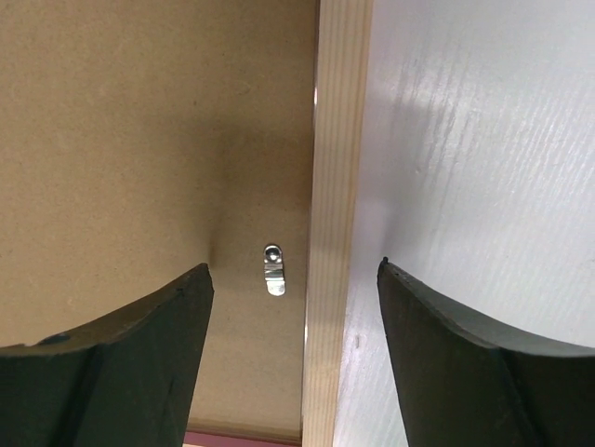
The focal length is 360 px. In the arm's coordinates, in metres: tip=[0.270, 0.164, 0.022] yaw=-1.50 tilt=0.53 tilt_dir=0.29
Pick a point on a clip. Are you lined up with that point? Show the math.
Clip: at (274, 270)
Where the gripper would land: (295, 267)
Error right in the picture: about -0.009 m
Error up in the picture: about -0.002 m
Picture right, in the arm's axes = (cos(yaw), sin(yaw)) = (cos(-1.50), sin(-1.50)) = (0.071, -0.997)
Picture up, in the arm's axes = (-sin(yaw), cos(yaw)) = (0.997, 0.071)
Move = error right * picture right + error up * picture up = -0.009 * (0.071, -0.997) + (-0.002) * (0.997, 0.071) = (-0.003, 0.009) m
New position = tip + move = (0.270, 0.164) + (-0.003, 0.009) = (0.267, 0.173) m
Length of the move = sqrt((-0.003)^2 + 0.009^2) = 0.009 m
Lined up (within 0.02 m)? 0.009 < 0.02, so yes
